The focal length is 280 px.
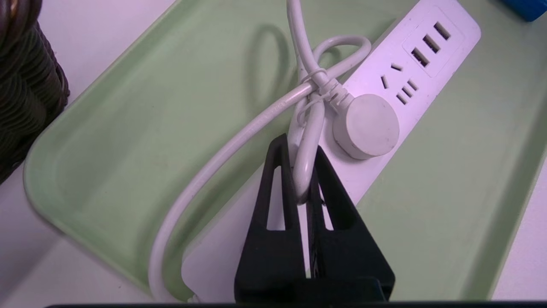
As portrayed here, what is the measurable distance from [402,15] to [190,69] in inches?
6.54

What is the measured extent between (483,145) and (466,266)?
0.09 m

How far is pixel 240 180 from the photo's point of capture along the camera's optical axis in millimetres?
172

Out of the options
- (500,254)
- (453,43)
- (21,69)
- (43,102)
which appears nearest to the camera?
(21,69)

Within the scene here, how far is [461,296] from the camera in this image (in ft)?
0.55

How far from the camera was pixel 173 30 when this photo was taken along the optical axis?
19.3 centimetres

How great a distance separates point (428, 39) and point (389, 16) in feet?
0.11

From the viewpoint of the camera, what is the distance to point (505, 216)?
182mm

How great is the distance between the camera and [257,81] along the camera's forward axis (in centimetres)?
19.1

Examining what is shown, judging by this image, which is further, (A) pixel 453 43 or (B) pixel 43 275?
(A) pixel 453 43

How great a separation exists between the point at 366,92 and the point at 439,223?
0.10m

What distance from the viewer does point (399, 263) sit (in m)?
0.17

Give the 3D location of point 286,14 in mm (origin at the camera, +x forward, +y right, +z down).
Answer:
(207, 10, -106)

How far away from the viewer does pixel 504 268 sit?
176 millimetres

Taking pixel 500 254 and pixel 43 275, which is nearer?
pixel 43 275

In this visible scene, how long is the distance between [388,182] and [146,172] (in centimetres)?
15.4

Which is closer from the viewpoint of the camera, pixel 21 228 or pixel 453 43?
pixel 21 228

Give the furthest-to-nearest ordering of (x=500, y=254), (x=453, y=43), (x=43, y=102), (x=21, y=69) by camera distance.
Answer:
(x=453, y=43) > (x=500, y=254) > (x=43, y=102) > (x=21, y=69)

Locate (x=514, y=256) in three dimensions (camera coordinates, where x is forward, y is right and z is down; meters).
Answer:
(0.179, 0.158, 0.066)

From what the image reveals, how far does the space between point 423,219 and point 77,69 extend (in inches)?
9.79

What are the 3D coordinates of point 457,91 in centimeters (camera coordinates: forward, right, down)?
(20.5, 13.8, -4.8)

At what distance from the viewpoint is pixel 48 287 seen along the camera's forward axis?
5.89 inches

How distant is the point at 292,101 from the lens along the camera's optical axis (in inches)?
7.08
